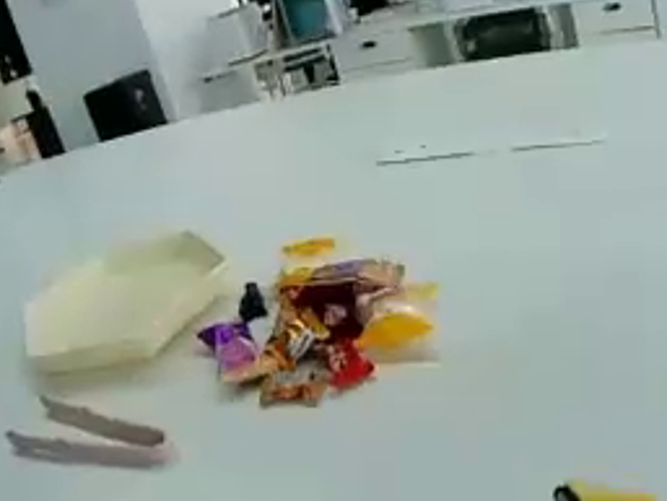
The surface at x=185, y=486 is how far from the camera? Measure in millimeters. 281 mm
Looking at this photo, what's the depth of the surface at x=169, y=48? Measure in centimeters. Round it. 296 cm
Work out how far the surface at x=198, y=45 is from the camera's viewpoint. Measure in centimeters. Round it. 320 cm
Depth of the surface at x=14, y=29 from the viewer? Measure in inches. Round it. 120 in
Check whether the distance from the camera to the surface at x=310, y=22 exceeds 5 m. no
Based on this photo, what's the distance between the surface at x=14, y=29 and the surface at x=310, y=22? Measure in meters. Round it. 2.12 m
